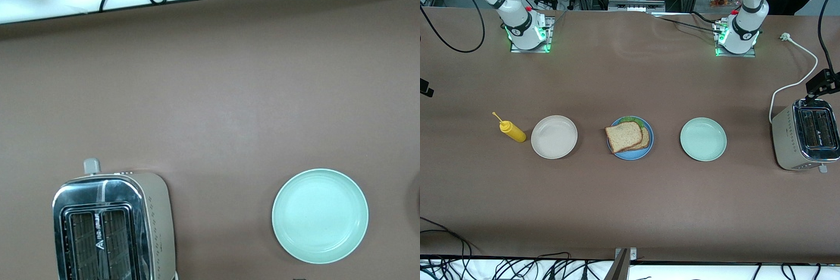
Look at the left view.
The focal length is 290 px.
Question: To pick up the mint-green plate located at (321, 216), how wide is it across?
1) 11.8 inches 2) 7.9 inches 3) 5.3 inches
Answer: 2

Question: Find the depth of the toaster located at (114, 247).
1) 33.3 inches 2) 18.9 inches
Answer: 2

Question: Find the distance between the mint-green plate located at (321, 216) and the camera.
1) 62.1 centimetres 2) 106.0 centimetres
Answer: 1

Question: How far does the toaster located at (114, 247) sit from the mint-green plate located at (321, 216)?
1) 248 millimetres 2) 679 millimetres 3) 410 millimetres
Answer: 3

